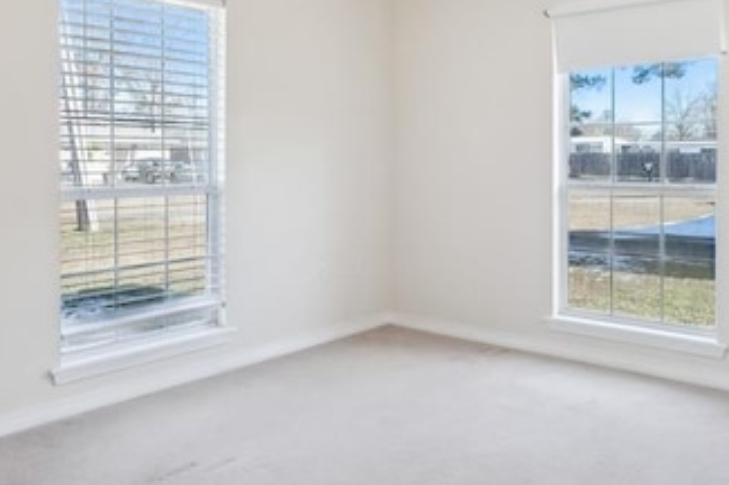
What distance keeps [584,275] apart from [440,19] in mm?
1925

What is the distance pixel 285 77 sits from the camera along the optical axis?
423cm

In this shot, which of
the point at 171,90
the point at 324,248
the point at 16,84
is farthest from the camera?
the point at 324,248

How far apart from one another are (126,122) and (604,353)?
9.54 ft

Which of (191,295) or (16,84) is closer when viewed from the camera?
(16,84)

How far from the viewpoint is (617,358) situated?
4040 mm

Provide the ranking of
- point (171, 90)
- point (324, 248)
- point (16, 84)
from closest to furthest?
point (16, 84) < point (171, 90) < point (324, 248)

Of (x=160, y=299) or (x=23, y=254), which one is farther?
(x=160, y=299)

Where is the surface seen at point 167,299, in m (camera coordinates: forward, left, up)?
(3.85, 1.05, -0.29)

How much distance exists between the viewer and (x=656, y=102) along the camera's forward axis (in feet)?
12.6

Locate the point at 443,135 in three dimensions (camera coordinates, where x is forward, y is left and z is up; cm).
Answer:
(473, -54, 73)

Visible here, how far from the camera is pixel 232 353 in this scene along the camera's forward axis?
4125 millimetres

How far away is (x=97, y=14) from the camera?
11.0 ft

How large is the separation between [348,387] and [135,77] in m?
1.92

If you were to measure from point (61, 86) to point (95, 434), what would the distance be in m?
1.56

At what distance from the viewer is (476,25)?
444 centimetres

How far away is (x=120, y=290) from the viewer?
12.0 ft

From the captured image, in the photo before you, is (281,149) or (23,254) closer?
(23,254)

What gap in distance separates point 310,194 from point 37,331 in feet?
5.87

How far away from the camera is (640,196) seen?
155 inches

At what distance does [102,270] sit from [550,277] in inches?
99.8

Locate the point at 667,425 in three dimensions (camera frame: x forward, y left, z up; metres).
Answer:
(3.18, -1.34, -0.79)

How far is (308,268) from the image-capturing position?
453 cm
